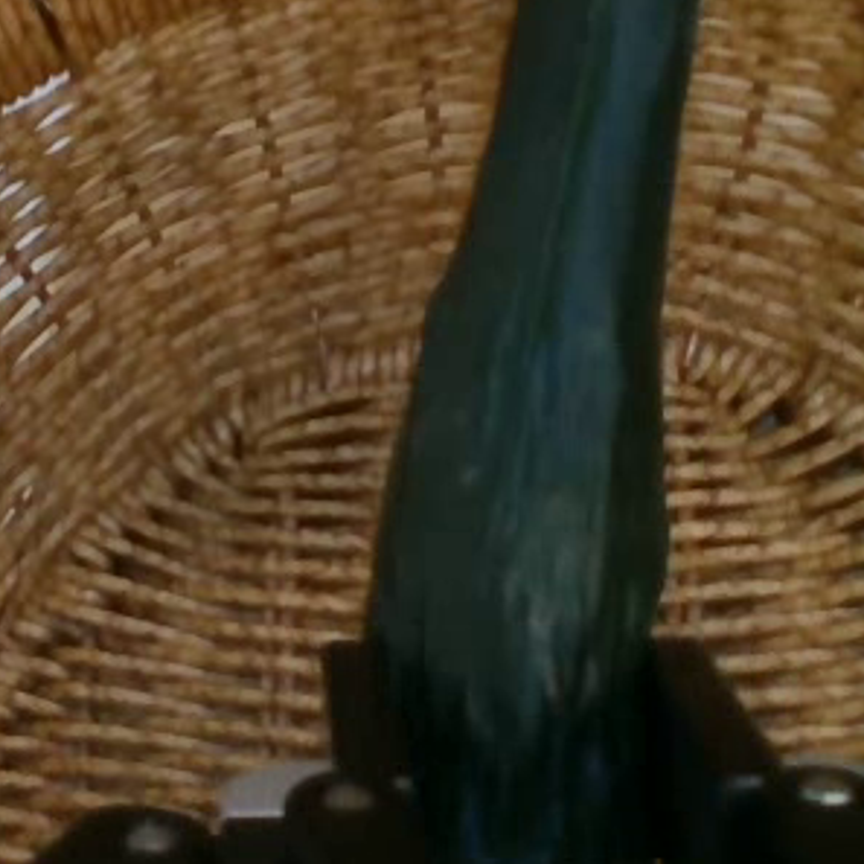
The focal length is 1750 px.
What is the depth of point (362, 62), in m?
0.250
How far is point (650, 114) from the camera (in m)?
0.189
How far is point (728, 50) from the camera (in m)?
0.236
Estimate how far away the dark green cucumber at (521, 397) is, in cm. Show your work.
True size ≈ 2.5 cm
Edge pixels: (410, 392), (660, 404)
Size in pixels = sqrt((660 - 410)^2 + (404 - 392)^2) = 250 px
Distance = focal length * true size / size in pixels = 1750 * 2.5 / 250 = 17.5 cm
